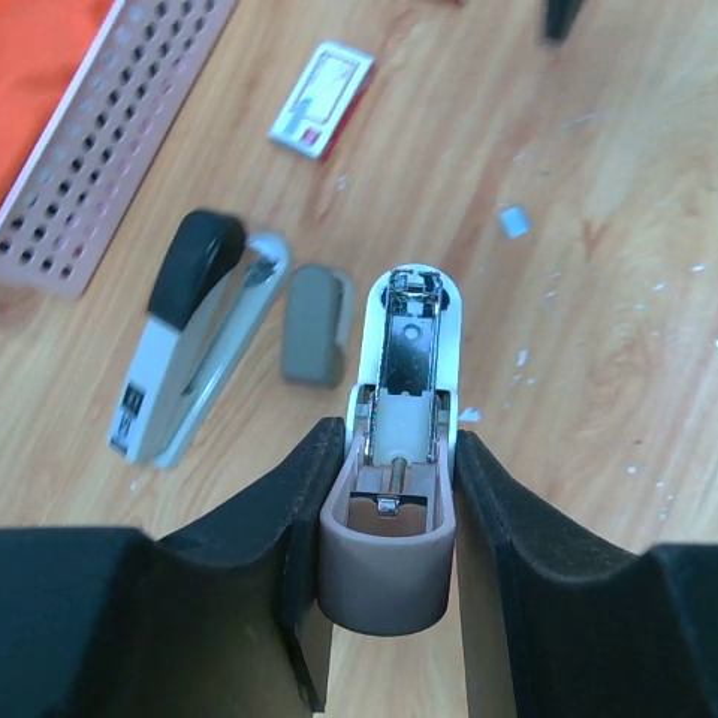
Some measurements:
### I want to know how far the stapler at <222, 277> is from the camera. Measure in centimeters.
Roughly 30.6 cm

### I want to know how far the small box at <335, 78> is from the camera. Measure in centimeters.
Roughly 35.3 cm

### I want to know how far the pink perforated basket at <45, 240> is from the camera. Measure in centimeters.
Roughly 33.7 cm

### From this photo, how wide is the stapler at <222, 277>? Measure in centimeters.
Roughly 5.8 cm

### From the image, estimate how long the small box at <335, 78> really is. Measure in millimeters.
Roughly 71 mm

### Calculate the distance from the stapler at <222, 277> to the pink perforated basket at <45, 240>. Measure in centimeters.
Roughly 12.0 cm

